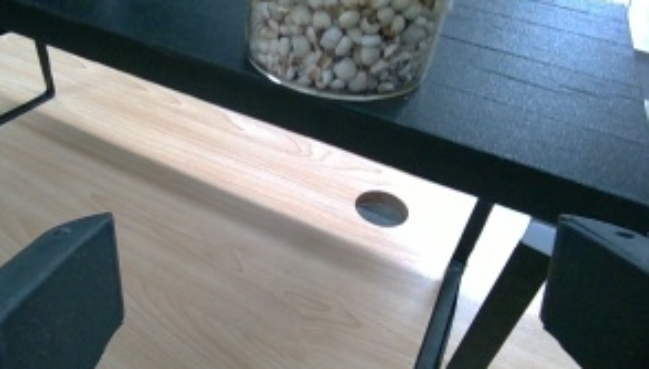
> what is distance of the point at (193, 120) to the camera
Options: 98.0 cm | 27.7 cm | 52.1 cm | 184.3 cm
52.1 cm
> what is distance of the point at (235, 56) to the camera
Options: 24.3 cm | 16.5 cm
16.5 cm
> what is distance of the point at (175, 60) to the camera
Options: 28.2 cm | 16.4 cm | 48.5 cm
16.4 cm
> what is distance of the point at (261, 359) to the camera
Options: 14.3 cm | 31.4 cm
31.4 cm
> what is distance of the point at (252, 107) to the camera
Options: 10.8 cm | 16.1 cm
16.1 cm
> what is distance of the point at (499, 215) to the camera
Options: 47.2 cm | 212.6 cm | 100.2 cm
47.2 cm
